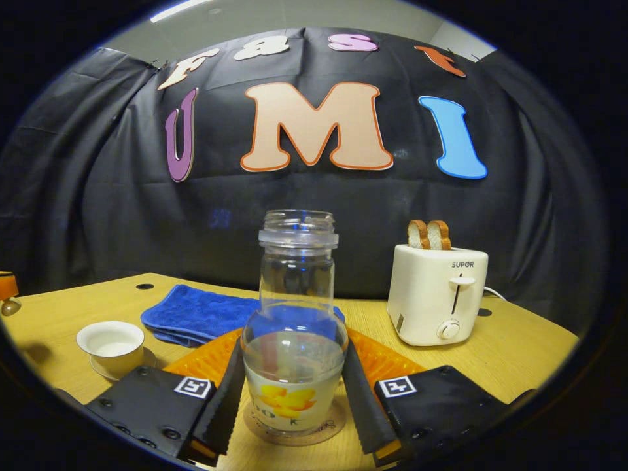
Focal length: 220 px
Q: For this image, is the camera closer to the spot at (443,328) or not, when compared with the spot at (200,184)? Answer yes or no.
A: Yes.
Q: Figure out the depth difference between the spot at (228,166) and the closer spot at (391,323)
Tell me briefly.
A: by 138 mm
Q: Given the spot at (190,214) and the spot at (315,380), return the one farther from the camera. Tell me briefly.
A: The spot at (190,214), it's more distant.
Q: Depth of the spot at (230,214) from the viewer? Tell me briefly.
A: It's 523 mm away.
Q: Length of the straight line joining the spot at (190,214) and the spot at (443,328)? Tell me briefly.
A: Around 670 mm.
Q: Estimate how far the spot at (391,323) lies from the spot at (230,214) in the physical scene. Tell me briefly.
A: roughly 493 mm
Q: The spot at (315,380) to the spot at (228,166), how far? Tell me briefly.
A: I get 572 mm.
